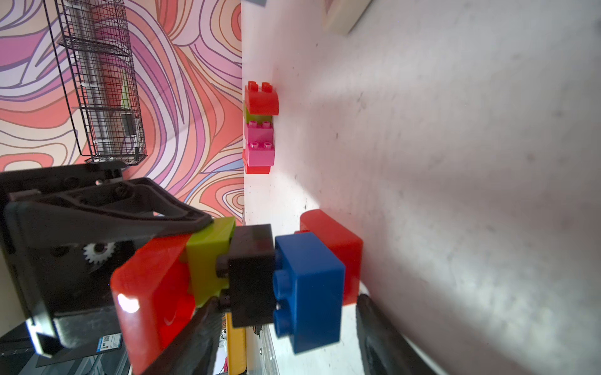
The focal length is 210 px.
<question>Depth of the lime green brick at (x=207, y=245) from the viewer? Roughly is fine.</question>
<answer>98 millimetres.</answer>
<question>I'm about to grab the blue brick at (x=310, y=274). How wide is it? Roughly is fine.</question>
<answer>25 millimetres.</answer>
<question>In this picture, how far from the camera is the blue brick at (x=310, y=274)? Roughly is fine.</question>
<answer>73 millimetres.</answer>
